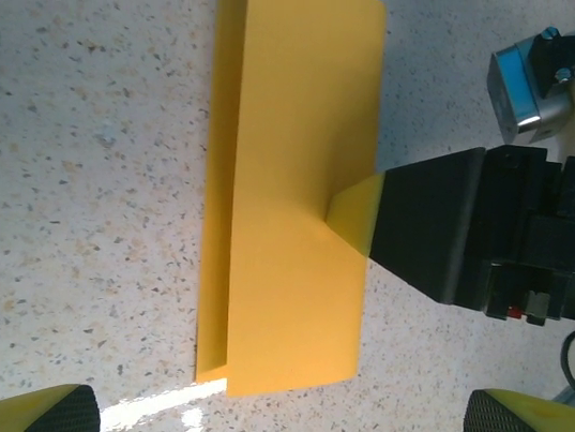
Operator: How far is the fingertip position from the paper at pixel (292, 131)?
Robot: 6.3 inches.
